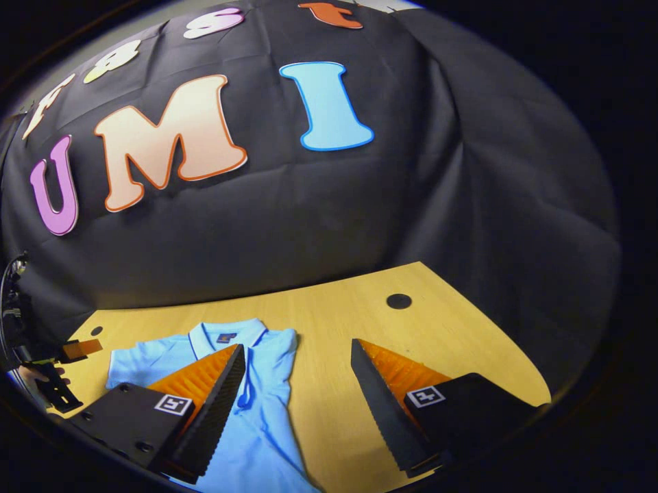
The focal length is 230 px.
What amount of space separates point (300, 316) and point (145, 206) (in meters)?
0.440

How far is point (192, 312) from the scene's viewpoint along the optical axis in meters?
0.443

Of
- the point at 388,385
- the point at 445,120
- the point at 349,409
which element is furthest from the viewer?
the point at 445,120

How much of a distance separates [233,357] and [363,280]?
1.428 ft

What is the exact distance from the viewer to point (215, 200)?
402 mm

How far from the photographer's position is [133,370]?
0.229m

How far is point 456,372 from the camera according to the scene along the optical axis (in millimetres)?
235

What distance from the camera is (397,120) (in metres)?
0.457

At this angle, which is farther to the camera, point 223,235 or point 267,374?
point 223,235

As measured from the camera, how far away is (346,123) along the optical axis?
0.427 meters

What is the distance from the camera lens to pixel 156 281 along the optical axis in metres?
0.424

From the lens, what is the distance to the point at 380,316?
39.3cm

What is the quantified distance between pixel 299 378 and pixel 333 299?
218mm

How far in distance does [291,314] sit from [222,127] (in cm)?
47.8

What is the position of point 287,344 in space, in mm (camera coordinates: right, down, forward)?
(-63, 182, 320)

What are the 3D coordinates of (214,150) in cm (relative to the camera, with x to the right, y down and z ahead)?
(-22.6, -23.1, 36.7)

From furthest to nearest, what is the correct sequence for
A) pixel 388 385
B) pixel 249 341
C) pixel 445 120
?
pixel 445 120, pixel 249 341, pixel 388 385

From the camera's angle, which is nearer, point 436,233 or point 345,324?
point 345,324

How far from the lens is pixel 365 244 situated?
0.545 metres

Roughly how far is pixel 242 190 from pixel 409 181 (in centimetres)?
41.0

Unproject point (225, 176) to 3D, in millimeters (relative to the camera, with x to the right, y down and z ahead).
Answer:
(-206, -167, 393)

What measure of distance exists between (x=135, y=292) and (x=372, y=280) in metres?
0.643

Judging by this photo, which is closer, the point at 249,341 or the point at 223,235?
the point at 249,341
